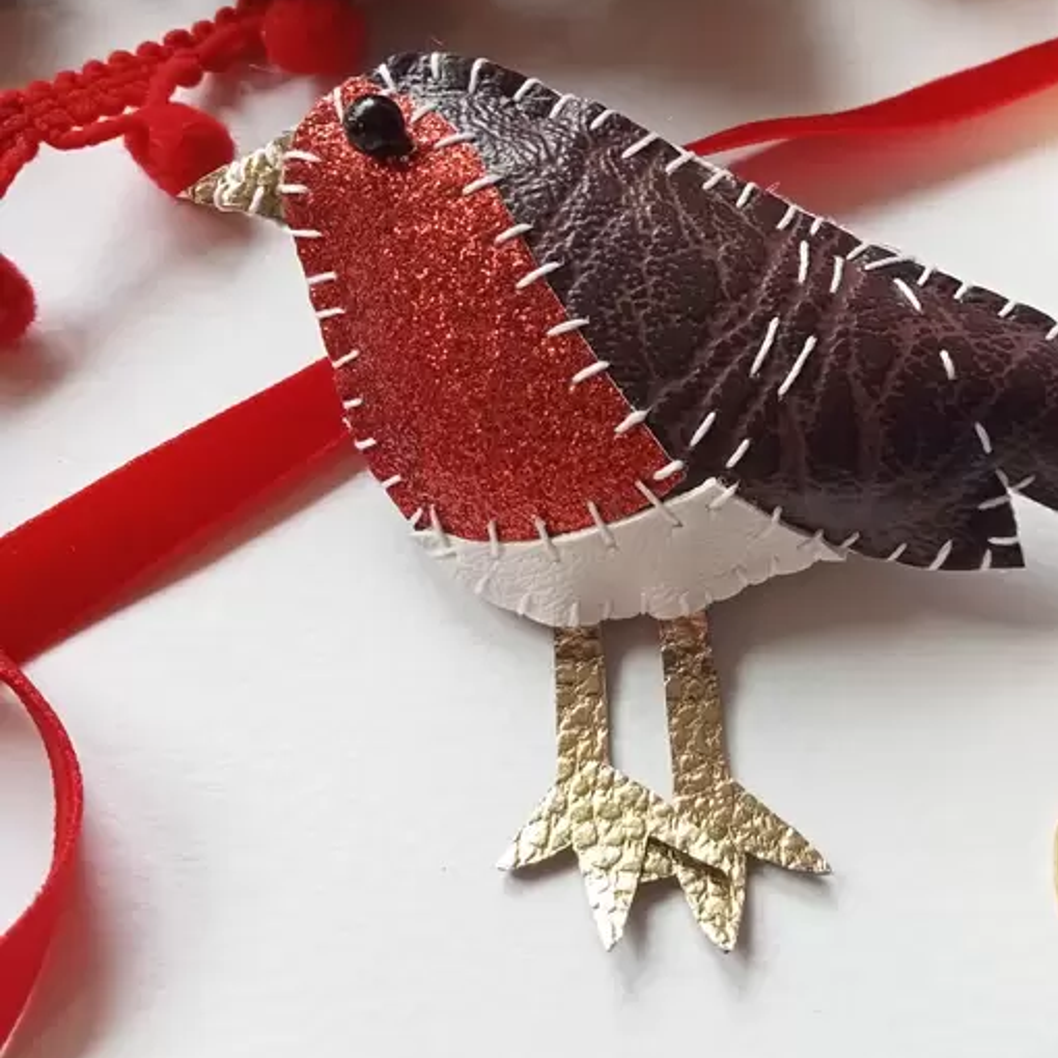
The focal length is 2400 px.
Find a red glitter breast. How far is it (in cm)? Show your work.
Location: (455, 341)
Endpoints: (314, 113), (571, 532)
Size in the image = sqrt((571 - 314)**2 + (532 - 113)**2) = 492 px
Actual size ~ 4.2 cm
Distance = focal length * actual size / size in the image = 2400 * 4.2 / 492 = 20.5 cm
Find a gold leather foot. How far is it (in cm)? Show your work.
Location: (714, 795)
Endpoints: (677, 621), (735, 944)
Size in the image = sqrt((735 - 677)**2 + (944 - 621)**2) = 328 px
Actual size ~ 2.8 cm
Distance = focal length * actual size / size in the image = 2400 * 2.8 / 328 = 20.5 cm
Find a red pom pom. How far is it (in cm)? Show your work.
Location: (177, 146)
Endpoints: (125, 137), (231, 152)
Size in the image = sqrt((231 - 125)**2 + (152 - 137)**2) = 107 px
Actual size ~ 1.0 cm
Distance = focal length * actual size / size in the image = 2400 * 1.0 / 107 = 22.4 cm
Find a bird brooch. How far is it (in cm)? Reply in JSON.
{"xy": [689, 420], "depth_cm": 20.0}
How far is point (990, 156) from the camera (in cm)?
24.6
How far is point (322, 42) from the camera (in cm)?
24.1
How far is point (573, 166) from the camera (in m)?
0.204
